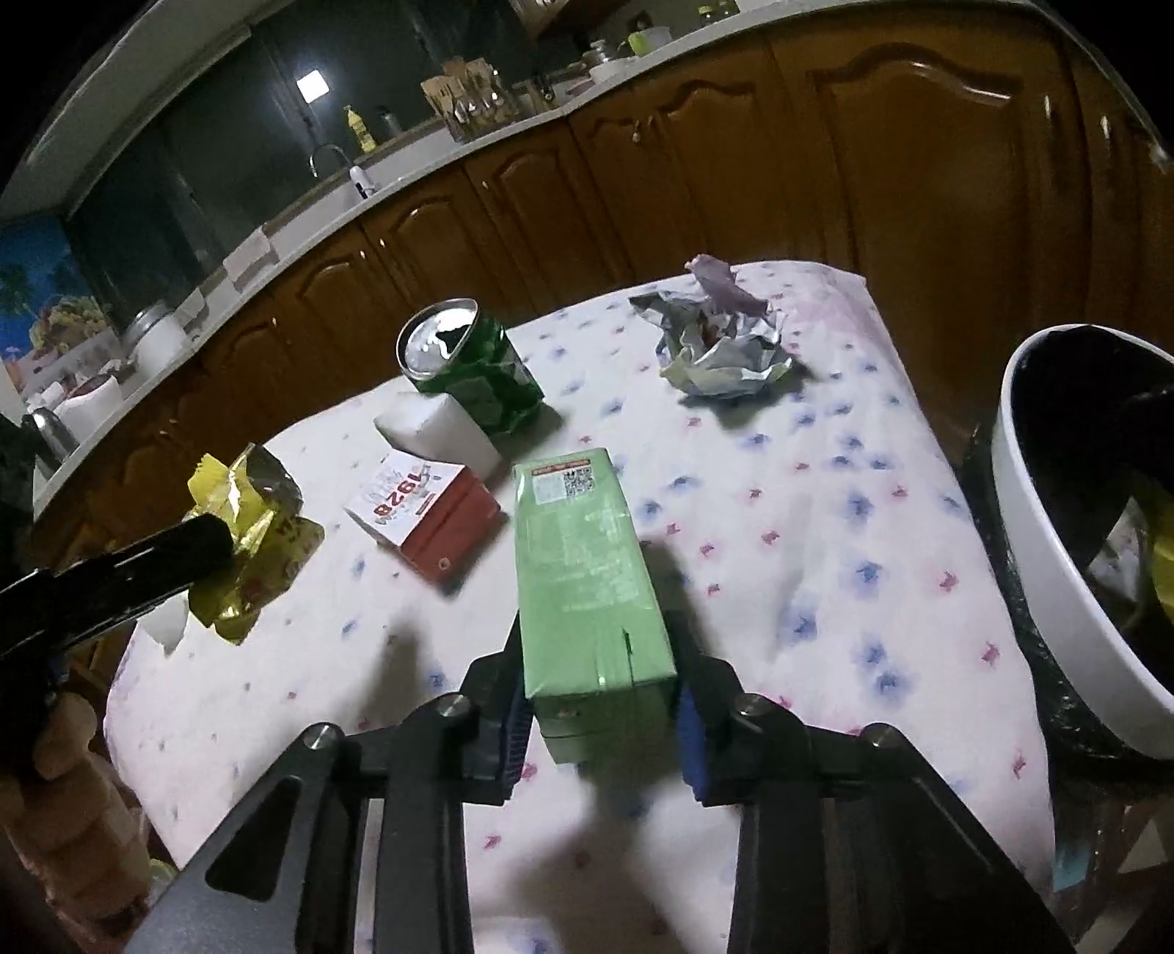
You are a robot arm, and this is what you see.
### From the camera's view, which way should the white block at (x=440, y=434) be slid if it is meant to get closer to the crumpled wrapper sideways: left or right? Answer in JSON.
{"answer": "right"}

### In a left-right mirrored copy of the photo, which side of the white block at (x=440, y=434) is the crumpled wrapper on, left or right? Answer in JSON.
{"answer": "left"}

